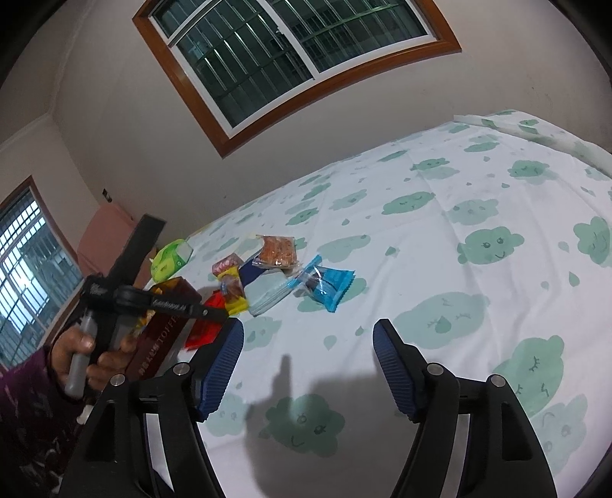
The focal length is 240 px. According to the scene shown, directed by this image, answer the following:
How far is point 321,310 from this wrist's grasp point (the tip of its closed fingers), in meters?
0.09

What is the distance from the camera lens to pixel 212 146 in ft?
4.44

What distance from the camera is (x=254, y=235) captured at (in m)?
0.48

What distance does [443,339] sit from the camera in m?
0.13

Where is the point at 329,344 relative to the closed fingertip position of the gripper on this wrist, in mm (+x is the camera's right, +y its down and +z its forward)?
(16, 32, 49)

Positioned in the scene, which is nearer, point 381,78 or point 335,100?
point 381,78

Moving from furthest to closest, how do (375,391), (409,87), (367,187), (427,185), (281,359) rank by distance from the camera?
1. (409,87)
2. (367,187)
3. (427,185)
4. (281,359)
5. (375,391)

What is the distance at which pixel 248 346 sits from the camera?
22.5cm

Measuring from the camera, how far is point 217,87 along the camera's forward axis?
1.23 metres

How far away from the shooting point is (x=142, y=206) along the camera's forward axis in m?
1.95

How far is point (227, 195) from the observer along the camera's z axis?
1586 millimetres

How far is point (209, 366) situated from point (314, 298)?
0.15 meters

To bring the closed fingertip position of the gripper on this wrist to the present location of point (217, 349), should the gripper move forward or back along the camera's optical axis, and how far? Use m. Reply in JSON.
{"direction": "back", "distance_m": 0.043}

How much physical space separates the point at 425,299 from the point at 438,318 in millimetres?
22

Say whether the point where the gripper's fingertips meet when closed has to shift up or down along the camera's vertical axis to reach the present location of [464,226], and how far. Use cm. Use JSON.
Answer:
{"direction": "up", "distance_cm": 6.7}

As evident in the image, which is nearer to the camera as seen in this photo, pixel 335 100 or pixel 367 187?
pixel 367 187

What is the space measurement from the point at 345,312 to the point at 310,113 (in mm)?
1206

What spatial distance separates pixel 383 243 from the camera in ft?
0.79

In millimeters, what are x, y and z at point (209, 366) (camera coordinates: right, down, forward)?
(-37, 40, 76)

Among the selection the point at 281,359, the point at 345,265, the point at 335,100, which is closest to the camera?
the point at 281,359

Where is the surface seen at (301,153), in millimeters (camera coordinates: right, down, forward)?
(-31, -600, 1248)

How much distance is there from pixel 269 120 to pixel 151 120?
1.03 meters

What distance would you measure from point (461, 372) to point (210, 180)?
5.775ft

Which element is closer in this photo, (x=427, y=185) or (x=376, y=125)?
(x=427, y=185)

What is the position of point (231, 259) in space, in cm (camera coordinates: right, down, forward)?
(-11.5, 0.2, 34.5)

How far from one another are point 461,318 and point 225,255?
0.44m

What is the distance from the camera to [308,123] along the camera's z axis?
3.683 feet
